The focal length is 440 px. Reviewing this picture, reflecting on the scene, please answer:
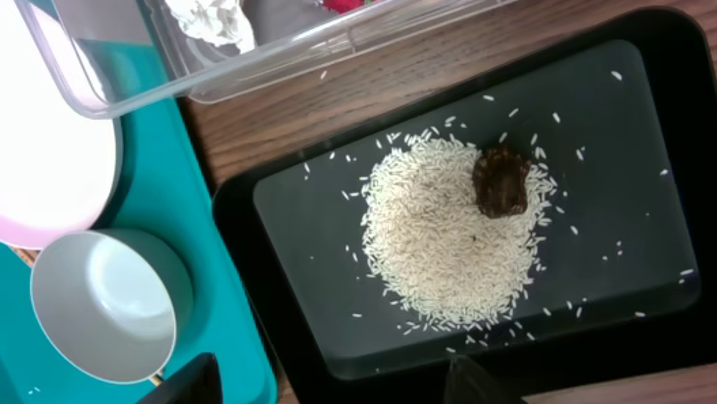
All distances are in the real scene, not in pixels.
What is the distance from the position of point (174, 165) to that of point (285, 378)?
187 millimetres

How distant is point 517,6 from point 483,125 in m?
0.067

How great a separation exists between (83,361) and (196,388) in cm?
31.4

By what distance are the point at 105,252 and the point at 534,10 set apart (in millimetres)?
340

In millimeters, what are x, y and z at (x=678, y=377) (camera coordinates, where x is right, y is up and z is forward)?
(203, -112, 288)

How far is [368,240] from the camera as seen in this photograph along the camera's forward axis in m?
0.300

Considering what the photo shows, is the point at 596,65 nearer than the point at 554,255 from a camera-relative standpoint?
Yes

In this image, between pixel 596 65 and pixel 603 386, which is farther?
pixel 603 386

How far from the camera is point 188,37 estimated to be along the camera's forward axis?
0.282 m

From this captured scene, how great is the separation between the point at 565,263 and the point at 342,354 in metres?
0.166

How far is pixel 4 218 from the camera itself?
0.339 m

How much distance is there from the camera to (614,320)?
28.4 cm

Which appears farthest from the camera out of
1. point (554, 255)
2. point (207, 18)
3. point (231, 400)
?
point (231, 400)

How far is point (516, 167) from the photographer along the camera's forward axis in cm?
25.4

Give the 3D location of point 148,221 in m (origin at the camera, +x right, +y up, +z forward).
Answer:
(-0.162, -0.015, 0.330)

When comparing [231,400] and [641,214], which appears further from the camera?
[231,400]

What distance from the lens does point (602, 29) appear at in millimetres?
225

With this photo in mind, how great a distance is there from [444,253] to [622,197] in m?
0.107

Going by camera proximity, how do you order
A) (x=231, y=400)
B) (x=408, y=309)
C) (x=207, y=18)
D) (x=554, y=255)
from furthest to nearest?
(x=231, y=400)
(x=408, y=309)
(x=554, y=255)
(x=207, y=18)

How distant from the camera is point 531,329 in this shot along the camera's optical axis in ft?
0.968

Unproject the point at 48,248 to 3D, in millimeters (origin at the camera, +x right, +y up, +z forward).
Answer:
(-220, -33, 297)

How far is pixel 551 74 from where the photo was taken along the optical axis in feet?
0.839

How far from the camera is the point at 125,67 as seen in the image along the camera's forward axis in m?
0.239
